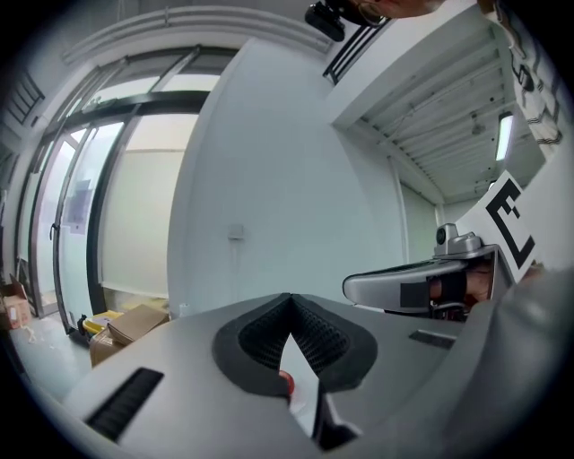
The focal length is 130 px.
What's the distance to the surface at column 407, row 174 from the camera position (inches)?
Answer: 72.1 inches
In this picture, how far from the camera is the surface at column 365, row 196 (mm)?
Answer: 1191 millimeters
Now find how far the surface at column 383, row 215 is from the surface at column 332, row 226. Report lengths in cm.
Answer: 77.2 centimeters
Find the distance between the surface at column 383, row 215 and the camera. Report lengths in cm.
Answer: 128.5 centimeters
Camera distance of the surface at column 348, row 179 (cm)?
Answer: 112.5 centimeters
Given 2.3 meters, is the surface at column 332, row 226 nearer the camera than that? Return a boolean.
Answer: true
